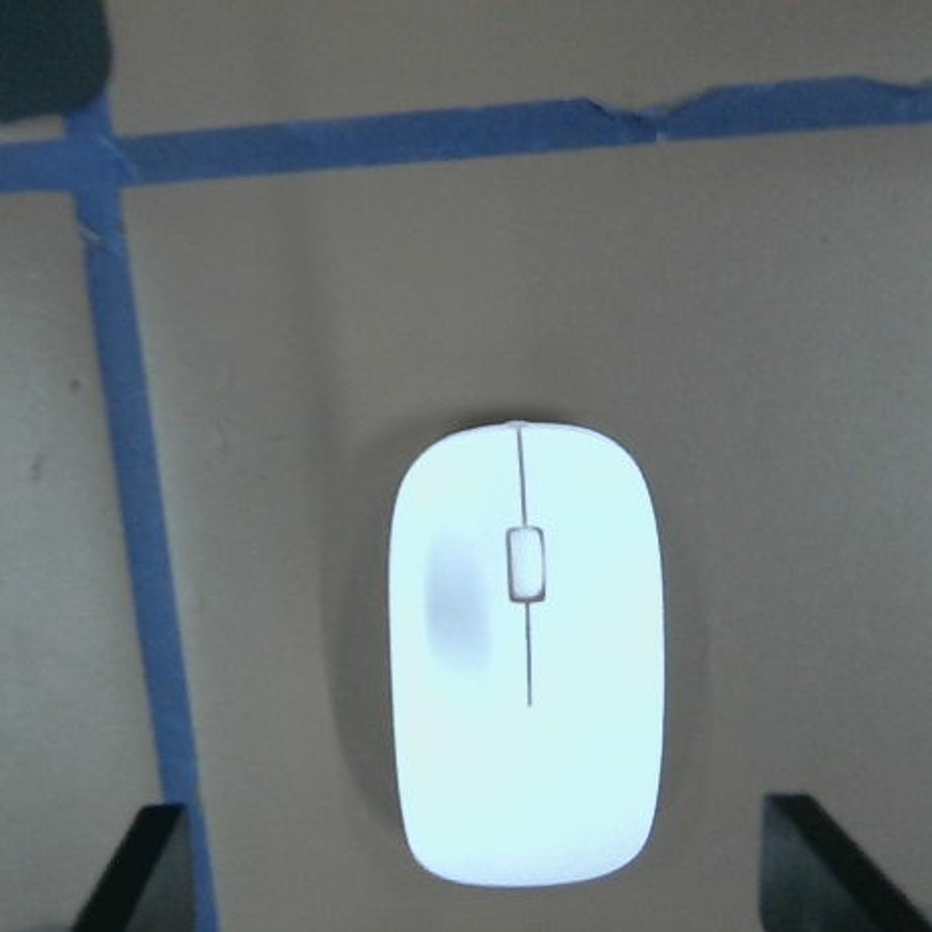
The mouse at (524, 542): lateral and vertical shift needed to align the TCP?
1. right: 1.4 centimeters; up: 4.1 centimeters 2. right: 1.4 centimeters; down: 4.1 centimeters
1
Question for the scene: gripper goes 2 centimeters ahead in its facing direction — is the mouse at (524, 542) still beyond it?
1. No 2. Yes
2
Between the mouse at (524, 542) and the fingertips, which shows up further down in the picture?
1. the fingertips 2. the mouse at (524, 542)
1
